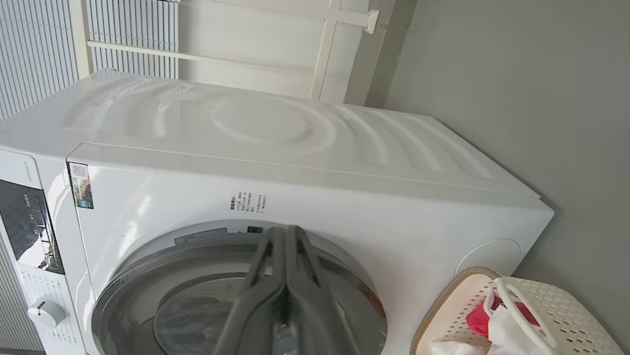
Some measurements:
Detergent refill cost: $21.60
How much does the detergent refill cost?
The detergent refill costs $21.60.
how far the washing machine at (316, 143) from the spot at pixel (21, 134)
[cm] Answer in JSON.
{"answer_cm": 39}
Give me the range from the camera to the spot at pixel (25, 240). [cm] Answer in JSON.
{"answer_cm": 40}
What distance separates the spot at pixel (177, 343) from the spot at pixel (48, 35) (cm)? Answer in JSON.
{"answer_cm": 110}
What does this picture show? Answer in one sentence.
A dark gripper is in front of a white front-loading washing machine, with a laundry basket beside it.
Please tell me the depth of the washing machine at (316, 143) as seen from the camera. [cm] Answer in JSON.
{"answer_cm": 50}
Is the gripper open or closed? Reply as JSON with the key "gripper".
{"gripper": "closed"}
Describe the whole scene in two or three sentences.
The view is turned on its side and shows a white front-loading washing machine with a round glass door, a dial and a dark display. A pale basket with holes in it stands next to the machine, holding some red and white items. A dark gripper reaches in front of the door, and there is a plain grey surface on one side and a white railing on another.
